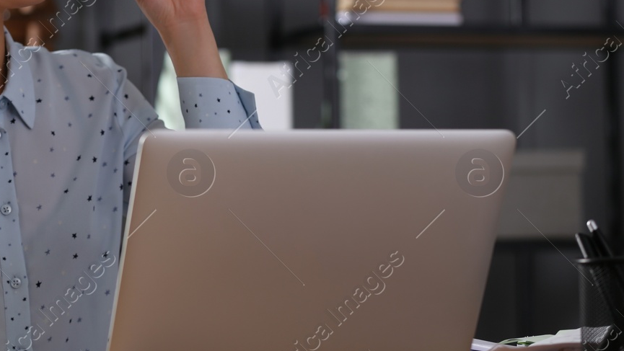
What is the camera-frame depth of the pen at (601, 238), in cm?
233.5
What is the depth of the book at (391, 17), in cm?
352.5
